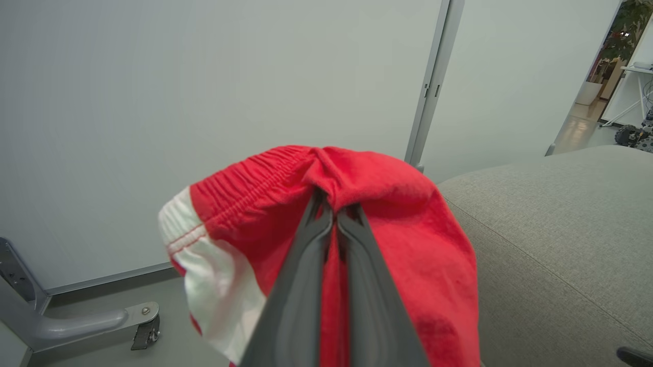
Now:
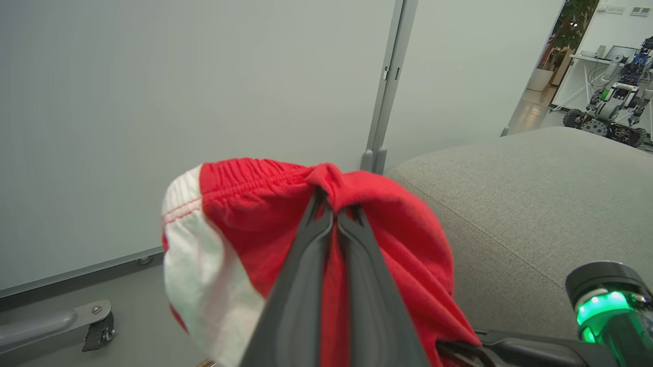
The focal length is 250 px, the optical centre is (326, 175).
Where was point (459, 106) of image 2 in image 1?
[501, 123]
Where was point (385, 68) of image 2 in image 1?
[425, 85]
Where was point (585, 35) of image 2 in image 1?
[639, 45]
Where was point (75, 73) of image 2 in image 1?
[144, 94]
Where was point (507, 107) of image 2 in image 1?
[554, 124]
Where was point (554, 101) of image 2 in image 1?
[604, 115]
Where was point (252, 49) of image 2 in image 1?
[298, 71]
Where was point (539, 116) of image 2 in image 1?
[586, 132]
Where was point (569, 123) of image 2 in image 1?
[622, 140]
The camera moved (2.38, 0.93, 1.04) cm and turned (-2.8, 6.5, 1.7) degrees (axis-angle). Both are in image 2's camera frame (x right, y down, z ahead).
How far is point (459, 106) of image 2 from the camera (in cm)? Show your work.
In image 1: (501, 123)
Lens distortion: small
With the camera's turn undone = (501, 123) rotated by (2.8, -6.5, -1.7) degrees = (462, 110)
Parallax in y = 110 - 106 = 4 px, too small to triangulate
Depth by eye ≈ 98.7 cm
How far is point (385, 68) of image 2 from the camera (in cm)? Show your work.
In image 1: (425, 85)
Lens distortion: small
With the camera's turn undone = (425, 85) rotated by (2.8, -6.5, -1.7) degrees = (392, 72)
Parallax in x = 392 - 385 = 7 px, too small to triangulate
Depth by eye ≈ 70.4 cm
